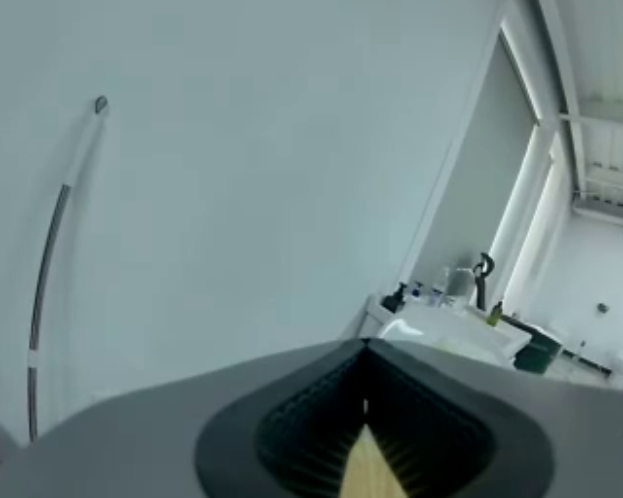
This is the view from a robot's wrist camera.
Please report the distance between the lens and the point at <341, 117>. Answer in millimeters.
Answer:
approximately 798 mm
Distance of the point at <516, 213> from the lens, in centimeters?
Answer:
approximately 228.1 cm
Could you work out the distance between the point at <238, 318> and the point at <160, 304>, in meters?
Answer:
approximately 0.229 m
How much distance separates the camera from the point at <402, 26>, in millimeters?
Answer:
approximately 769 mm
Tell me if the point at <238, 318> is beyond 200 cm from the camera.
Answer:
no
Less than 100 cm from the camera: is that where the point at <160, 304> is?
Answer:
yes
